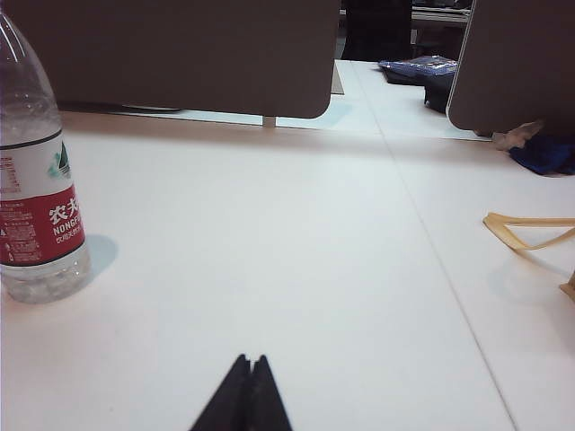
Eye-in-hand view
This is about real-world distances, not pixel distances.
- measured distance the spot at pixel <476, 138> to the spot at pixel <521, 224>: 30.9 centimeters
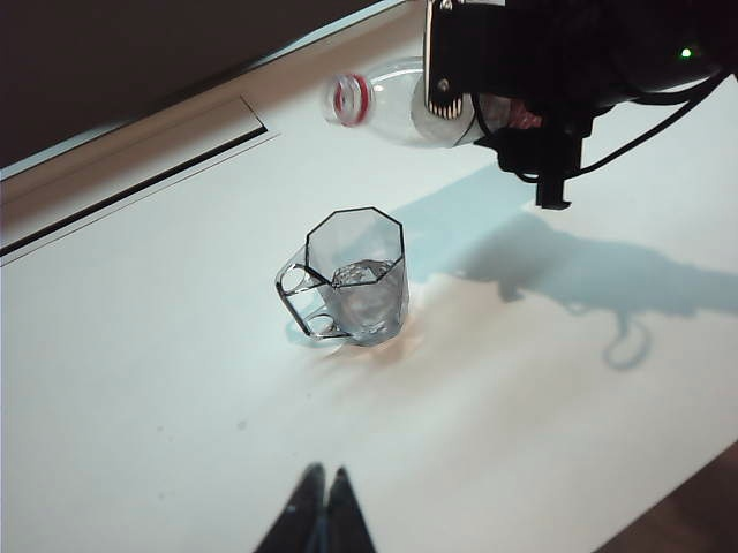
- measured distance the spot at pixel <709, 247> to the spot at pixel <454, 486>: 31.9 centimeters
